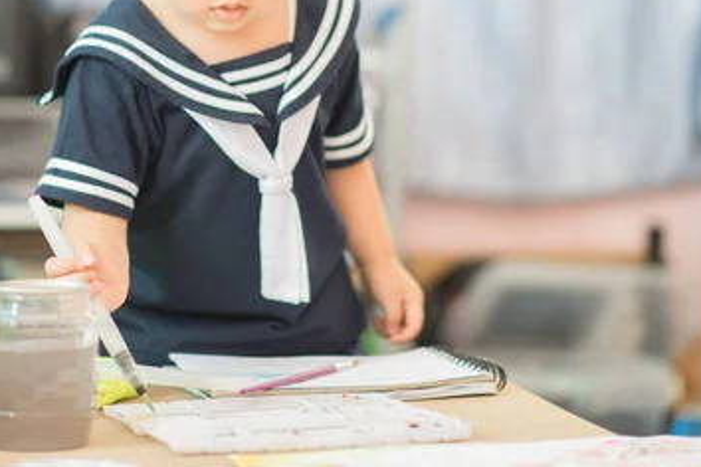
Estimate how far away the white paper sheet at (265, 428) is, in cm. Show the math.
Edges: (134, 433), (463, 421)
Actual span across the line of sight: about 20.0 cm
Apparent span = sqrt((463 - 134)^2 + (433 - 421)^2) = 329 px
Focal length: about 3140 px
Depth = focal length * actual span / apparent span = 3140 * 20.0 / 329 = 190.9 cm
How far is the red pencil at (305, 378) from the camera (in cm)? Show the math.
Edges: (239, 393), (359, 362)
Actual span across the line of sight: about 8.1 cm
Apparent span = sqrt((359 - 239)^2 + (393 - 362)^2) = 124 px
Depth = focal length * actual span / apparent span = 3140 * 8.1 / 124 = 205.1 cm
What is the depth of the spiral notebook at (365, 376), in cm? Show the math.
Edges: (180, 369), (504, 369)
Actual span across the line of sight: about 21.5 cm
Apparent span = 504 - 180 = 324 px
Depth = focal length * actual span / apparent span = 3140 * 21.5 / 324 = 208.4 cm
